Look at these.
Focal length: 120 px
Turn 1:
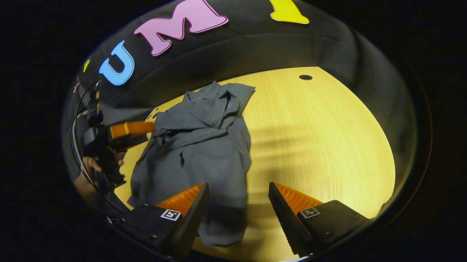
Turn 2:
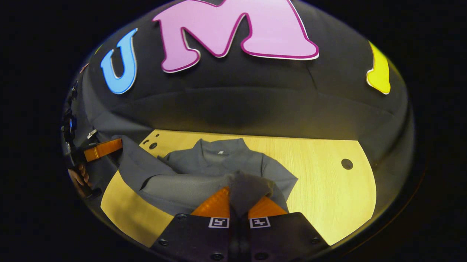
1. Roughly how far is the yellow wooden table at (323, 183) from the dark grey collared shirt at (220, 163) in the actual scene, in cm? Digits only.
34
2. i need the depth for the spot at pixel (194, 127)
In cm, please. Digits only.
48
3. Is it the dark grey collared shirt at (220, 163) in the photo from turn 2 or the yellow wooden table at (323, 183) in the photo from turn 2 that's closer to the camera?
yellow wooden table
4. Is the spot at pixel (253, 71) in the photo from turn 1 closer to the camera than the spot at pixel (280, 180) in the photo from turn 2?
no
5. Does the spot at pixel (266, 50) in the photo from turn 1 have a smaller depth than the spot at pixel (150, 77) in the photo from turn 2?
no
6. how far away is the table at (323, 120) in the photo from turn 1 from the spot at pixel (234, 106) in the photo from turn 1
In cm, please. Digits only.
23
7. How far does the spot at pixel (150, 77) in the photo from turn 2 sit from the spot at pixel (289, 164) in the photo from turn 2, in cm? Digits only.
53
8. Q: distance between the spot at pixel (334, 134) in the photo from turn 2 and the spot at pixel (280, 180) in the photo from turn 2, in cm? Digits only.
30
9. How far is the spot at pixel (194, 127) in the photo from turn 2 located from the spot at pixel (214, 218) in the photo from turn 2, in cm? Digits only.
46
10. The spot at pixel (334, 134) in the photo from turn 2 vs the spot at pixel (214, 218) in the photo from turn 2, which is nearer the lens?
spot at pixel (214, 218) in the photo from turn 2
